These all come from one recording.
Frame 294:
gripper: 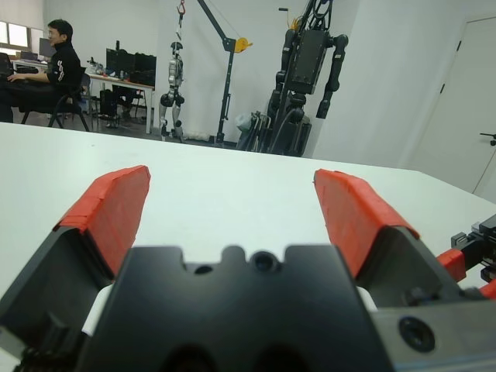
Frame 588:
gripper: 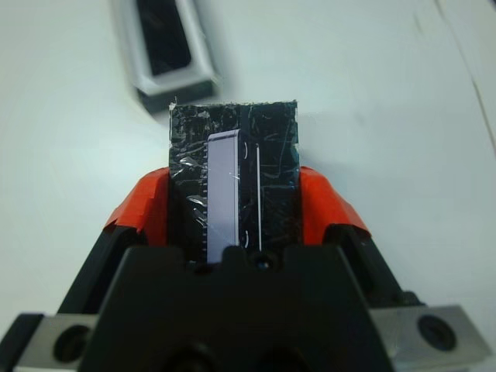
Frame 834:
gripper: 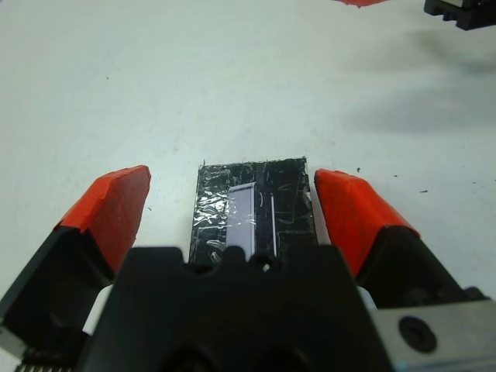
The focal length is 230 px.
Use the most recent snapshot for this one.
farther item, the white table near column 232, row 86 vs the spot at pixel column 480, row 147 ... The white table near column 232, row 86.
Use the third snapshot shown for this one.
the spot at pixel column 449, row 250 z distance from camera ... 0.3ft.
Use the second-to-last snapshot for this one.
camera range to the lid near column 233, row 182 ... 0.3ft.
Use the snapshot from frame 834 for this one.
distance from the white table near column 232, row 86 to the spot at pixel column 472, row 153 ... 0.5ft.
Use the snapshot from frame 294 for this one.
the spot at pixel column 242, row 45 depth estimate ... 8.1ft.
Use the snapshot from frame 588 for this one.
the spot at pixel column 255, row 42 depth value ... 0.5ft.
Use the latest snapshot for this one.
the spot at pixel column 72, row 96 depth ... 0.6ft.
